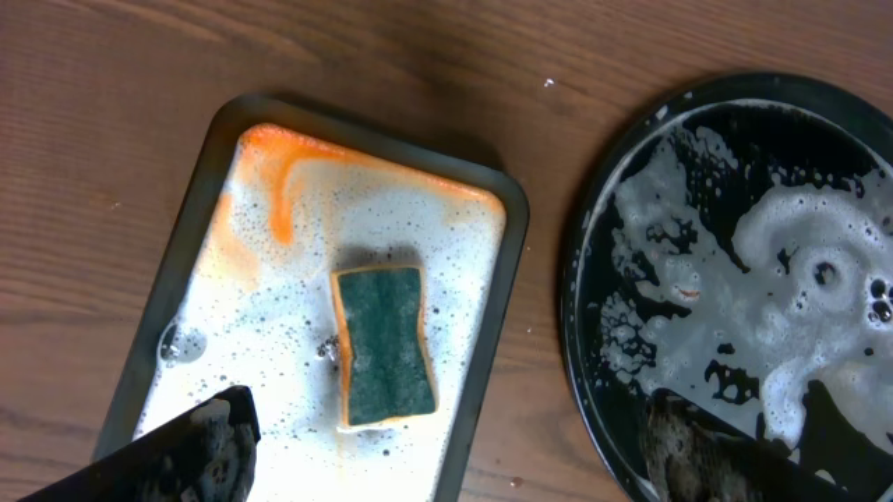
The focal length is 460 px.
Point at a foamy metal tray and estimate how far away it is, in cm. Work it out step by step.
Pixel: (256, 119)
Edge pixels: (159, 272), (493, 358)
Apparent size = √((493 - 159)² + (358 - 272)²) = 345 px
Actual size ≈ 20.7 cm
Depth = focal length × actual size / apparent size = 460 × 20.7 / 345 = 27.6 cm
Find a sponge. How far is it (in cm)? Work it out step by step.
Pixel: (377, 292)
Edge pixels: (377, 268), (389, 420)
Apparent size = √((389 - 377)² + (420 - 268)²) = 152 px
Actual size ≈ 8.7 cm
Depth = focal length × actual size / apparent size = 460 × 8.7 / 152 = 26.3 cm
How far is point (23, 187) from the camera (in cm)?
26.2
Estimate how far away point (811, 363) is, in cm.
33.7
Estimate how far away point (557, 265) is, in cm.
31.7
